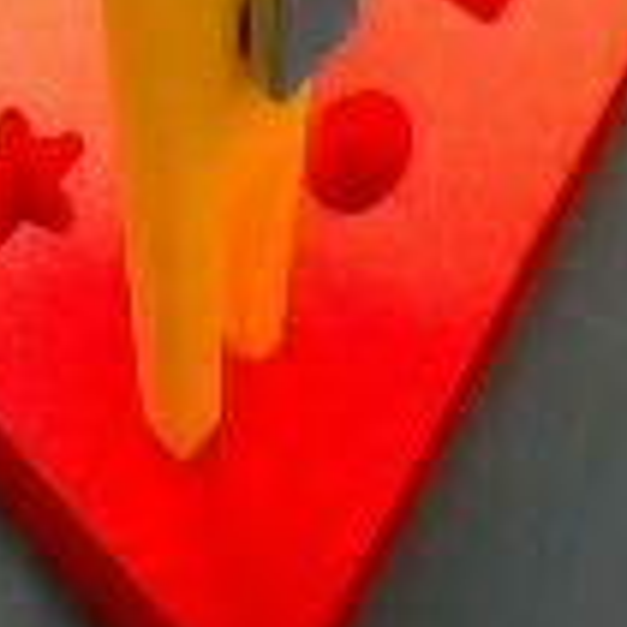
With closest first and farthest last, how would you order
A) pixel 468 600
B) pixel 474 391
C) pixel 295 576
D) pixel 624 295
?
1. pixel 295 576
2. pixel 468 600
3. pixel 474 391
4. pixel 624 295

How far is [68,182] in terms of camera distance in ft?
0.81

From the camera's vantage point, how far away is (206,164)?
15.2cm

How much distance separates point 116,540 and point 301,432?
4.7 cm

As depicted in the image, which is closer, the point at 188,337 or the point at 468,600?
the point at 188,337

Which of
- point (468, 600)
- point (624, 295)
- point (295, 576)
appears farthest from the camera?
point (624, 295)

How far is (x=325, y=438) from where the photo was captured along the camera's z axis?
0.736 ft

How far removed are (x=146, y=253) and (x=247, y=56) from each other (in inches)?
1.40

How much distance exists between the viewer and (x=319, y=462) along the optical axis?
222mm

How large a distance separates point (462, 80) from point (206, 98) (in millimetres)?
152

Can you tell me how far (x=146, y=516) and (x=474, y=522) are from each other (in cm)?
10.5

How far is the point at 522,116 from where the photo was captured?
0.901 ft

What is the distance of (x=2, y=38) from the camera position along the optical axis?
10.35 inches

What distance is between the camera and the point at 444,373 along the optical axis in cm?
23.7

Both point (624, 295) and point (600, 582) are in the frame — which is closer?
point (600, 582)

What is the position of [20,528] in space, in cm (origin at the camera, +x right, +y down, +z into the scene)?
(-8.0, 4.4, 25.3)

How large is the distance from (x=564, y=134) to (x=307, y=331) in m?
0.09

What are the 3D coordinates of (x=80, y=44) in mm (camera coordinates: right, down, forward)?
(-68, -59, 265)

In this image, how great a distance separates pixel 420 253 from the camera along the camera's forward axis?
250 millimetres

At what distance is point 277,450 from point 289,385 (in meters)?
0.01

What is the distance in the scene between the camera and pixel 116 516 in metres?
0.21

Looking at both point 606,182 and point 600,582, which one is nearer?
point 600,582

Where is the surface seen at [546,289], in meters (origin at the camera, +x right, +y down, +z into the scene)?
(0.074, -0.007, 0.313)
